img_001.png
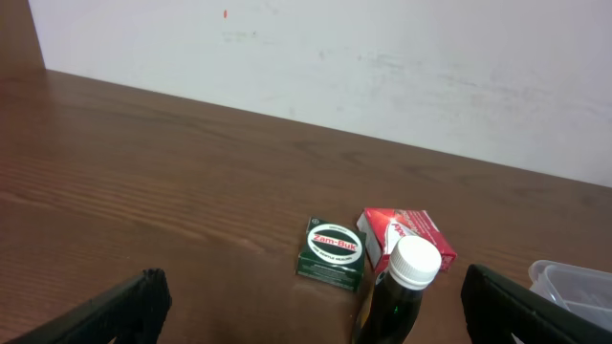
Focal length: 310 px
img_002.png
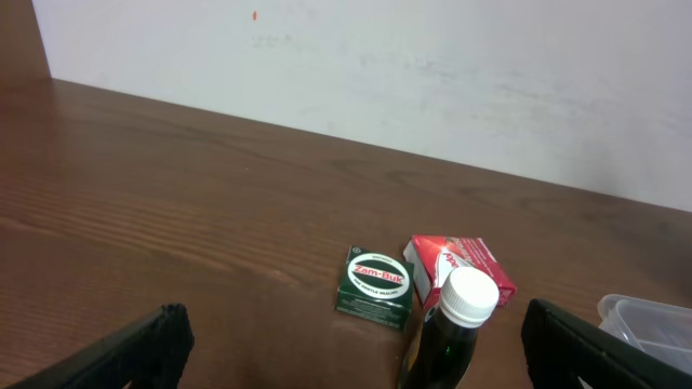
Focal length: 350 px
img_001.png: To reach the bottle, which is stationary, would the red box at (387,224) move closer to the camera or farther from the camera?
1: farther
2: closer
2
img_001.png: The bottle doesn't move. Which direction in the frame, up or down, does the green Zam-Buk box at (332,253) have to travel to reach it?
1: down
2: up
1
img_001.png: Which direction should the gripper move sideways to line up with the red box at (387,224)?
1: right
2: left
1
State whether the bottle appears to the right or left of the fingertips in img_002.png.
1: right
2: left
1
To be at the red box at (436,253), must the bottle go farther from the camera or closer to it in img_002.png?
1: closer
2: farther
2
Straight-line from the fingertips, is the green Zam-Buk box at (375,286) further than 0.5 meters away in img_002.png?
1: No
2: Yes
1
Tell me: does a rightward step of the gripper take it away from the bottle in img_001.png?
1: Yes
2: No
2
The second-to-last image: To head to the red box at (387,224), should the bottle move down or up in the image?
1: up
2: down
1
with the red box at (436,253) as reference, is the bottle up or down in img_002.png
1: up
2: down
2
